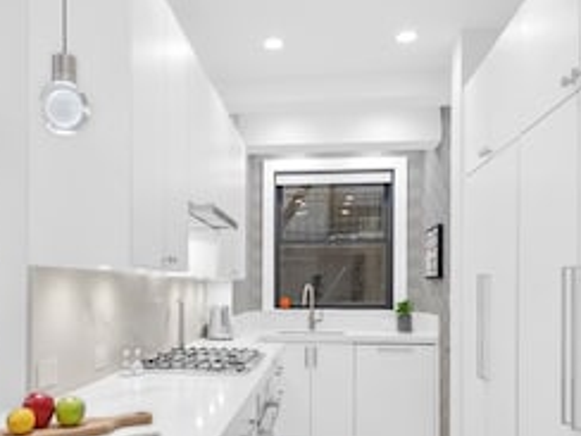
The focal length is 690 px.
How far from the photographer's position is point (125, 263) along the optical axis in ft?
7.41

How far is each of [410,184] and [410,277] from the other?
0.81 meters

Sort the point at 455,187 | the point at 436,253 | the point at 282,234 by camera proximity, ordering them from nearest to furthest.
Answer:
the point at 455,187 < the point at 436,253 < the point at 282,234

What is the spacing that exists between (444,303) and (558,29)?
3110 mm

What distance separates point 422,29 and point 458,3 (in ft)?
1.28

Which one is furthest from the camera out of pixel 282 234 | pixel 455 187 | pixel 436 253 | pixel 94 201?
pixel 282 234

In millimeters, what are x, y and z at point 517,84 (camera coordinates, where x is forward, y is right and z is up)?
(2740, 835, 482)

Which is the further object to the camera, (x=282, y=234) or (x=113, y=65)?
(x=282, y=234)

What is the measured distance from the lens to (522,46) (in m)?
2.69

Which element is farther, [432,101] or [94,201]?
[432,101]

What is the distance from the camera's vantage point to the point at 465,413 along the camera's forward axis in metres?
3.52

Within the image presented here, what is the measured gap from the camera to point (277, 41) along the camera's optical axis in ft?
14.7

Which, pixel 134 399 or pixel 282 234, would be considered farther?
pixel 282 234

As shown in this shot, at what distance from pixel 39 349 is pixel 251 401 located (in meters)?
0.82

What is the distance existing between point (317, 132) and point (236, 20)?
1.82 metres

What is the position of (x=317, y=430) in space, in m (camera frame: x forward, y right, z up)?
(5.35, 0.21, -1.69)

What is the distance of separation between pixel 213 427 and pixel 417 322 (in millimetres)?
4133

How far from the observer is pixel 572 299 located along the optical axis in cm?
200

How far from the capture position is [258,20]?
4.11m

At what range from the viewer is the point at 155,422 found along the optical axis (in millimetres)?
1923

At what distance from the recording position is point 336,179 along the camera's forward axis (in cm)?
632

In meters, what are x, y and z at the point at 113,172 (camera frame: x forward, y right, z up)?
(2.30, -0.60, 0.15)

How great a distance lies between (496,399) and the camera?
289 centimetres
